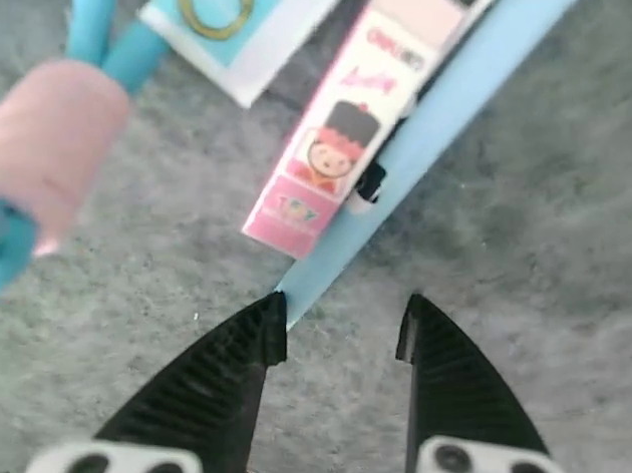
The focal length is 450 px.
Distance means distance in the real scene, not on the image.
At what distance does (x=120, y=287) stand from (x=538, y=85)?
120 mm

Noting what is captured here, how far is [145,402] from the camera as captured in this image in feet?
0.285

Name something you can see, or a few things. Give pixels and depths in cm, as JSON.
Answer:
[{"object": "blue pen", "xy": [434, 126], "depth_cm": 9.5}, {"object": "pink eraser", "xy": [345, 126], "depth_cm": 8.9}]

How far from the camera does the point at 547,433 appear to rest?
0.508 feet

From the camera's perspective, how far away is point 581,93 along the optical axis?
9.6cm

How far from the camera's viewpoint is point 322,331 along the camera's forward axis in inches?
5.39

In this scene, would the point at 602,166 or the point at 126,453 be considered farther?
the point at 602,166

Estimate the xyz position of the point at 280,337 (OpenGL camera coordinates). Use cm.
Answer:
(-0.9, -2.6, -11.6)

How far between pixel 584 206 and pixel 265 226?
77mm

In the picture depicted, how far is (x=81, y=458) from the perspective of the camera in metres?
0.072

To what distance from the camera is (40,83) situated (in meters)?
0.068

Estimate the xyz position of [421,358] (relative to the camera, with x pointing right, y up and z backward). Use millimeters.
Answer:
(24, -28, -102)

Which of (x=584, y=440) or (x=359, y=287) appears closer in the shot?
(x=359, y=287)

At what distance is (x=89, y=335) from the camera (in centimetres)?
14.4

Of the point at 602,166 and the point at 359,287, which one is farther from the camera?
the point at 359,287

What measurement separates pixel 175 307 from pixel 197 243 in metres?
0.025

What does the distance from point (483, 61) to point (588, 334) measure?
8.8cm

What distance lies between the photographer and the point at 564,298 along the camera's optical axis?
0.124 metres
